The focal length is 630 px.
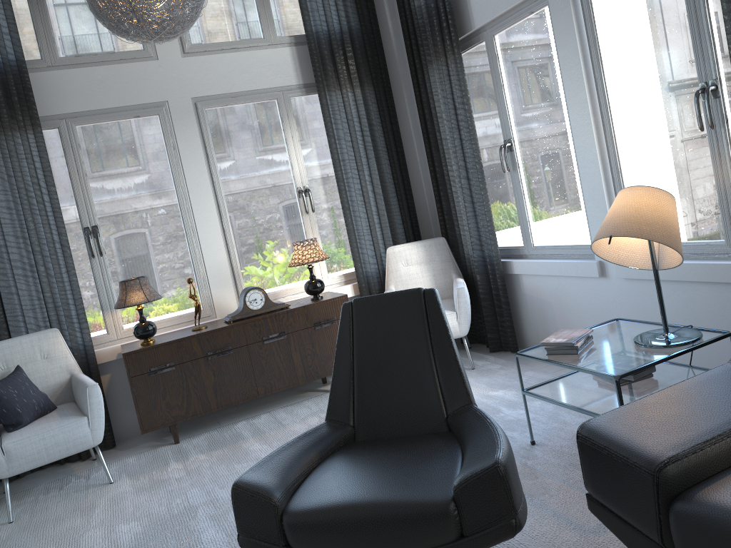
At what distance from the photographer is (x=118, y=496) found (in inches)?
122

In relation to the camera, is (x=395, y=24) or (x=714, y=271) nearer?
(x=714, y=271)

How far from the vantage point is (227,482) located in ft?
9.77

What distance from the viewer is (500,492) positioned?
1.62 m

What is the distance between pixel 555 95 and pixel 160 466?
2.96m

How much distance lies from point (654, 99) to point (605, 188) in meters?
0.52

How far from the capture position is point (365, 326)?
2.35m

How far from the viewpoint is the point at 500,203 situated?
421 cm

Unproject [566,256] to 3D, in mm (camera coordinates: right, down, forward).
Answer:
(1174, 46, 3697)

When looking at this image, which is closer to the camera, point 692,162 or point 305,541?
point 305,541

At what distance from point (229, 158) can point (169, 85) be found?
0.60 meters

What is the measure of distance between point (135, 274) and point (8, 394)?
108 cm

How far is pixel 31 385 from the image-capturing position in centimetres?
340

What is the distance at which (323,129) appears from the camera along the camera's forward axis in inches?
181

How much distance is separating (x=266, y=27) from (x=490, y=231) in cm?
210

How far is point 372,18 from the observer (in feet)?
15.2

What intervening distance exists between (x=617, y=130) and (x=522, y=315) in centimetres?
144

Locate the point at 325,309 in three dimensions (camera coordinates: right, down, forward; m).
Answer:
(-0.25, 0.39, 4.05)

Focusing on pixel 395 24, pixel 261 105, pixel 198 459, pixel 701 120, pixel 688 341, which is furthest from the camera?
pixel 395 24

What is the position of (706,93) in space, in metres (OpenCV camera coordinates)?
(1.40, -0.64, 2.59)

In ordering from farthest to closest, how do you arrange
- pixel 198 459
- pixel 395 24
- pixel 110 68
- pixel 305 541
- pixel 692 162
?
1. pixel 395 24
2. pixel 110 68
3. pixel 198 459
4. pixel 692 162
5. pixel 305 541

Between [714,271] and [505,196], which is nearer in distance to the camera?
[714,271]

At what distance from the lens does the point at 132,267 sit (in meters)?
4.09
